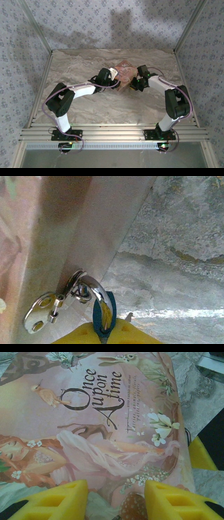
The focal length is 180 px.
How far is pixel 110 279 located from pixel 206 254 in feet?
0.22

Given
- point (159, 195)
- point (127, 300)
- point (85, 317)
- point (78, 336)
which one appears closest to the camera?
point (78, 336)

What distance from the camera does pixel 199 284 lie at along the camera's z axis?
111 mm

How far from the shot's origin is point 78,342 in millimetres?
70

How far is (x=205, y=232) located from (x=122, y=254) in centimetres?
5.3

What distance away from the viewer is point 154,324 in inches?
5.32

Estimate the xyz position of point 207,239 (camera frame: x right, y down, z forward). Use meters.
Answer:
(0.053, -0.012, 0.102)

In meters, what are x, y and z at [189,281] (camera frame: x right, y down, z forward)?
(0.049, 0.013, 0.113)

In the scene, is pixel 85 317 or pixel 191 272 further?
pixel 85 317

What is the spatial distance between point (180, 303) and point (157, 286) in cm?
1.8

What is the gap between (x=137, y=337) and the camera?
7.3 centimetres

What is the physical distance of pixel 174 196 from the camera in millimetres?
103

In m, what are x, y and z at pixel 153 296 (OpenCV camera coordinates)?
(0.030, 0.026, 0.128)

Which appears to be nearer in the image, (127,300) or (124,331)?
(124,331)

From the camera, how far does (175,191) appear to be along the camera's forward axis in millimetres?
102

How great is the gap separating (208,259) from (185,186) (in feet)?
0.14

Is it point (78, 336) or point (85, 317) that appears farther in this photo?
point (85, 317)

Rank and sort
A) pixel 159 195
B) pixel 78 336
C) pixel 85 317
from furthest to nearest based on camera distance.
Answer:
1. pixel 85 317
2. pixel 159 195
3. pixel 78 336

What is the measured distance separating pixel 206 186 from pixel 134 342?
0.09 meters

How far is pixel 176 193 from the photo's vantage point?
102 millimetres

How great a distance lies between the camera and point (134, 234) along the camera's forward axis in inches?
4.74

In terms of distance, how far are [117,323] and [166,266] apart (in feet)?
0.17

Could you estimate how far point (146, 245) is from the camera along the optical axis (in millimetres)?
119
